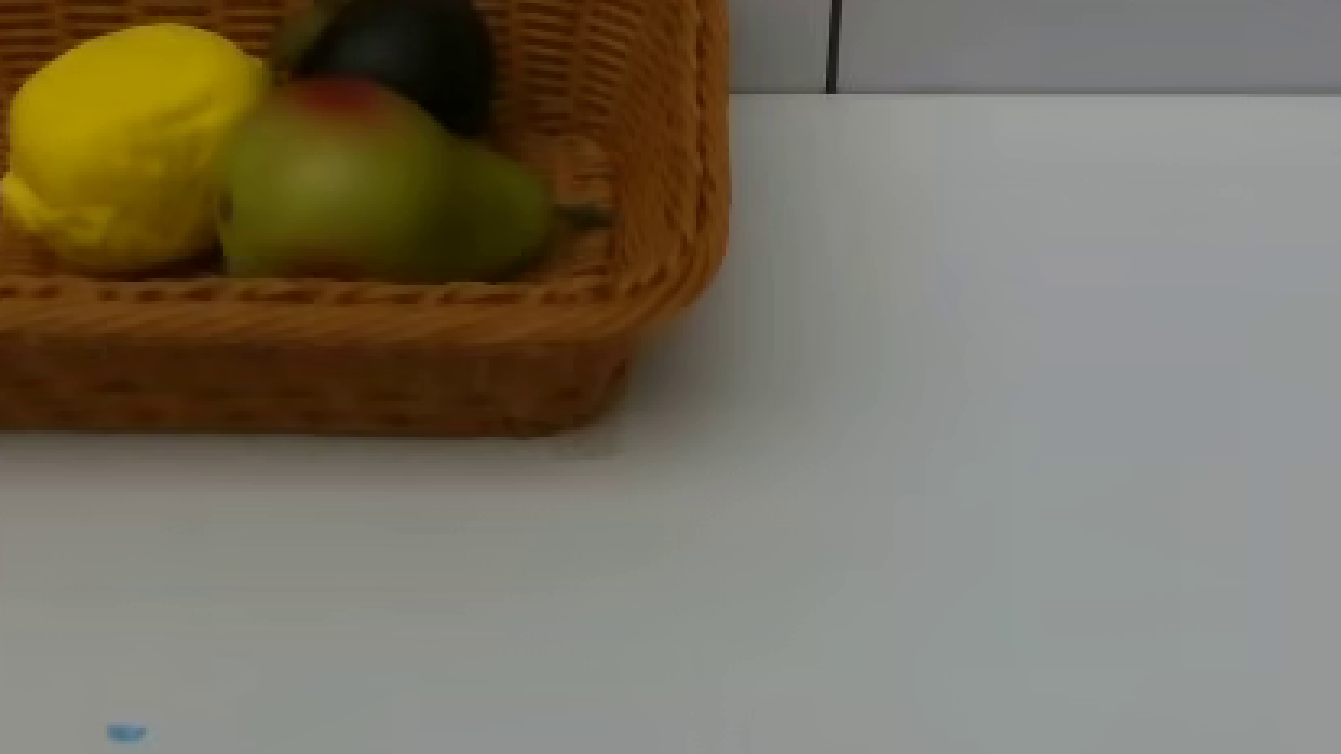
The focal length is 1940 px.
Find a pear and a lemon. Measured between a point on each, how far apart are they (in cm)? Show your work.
Pear: at (370, 182), depth ≈ 50.8 cm
Lemon: at (121, 140), depth ≈ 53.2 cm
Difference across the image ≈ 7.2 cm
Depth difference = 53.2 − 50.8 = 2.4 cm
Total distance = √(difference across the image² + depth difference²) = √(7.2² + 2.4²) = 7.6 cm
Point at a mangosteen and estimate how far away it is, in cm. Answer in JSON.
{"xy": [396, 37], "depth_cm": 55.9}
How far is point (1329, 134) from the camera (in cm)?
65.2
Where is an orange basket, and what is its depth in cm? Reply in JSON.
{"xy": [170, 360], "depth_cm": 51.6}
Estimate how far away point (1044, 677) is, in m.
0.48
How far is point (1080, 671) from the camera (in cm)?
48.7
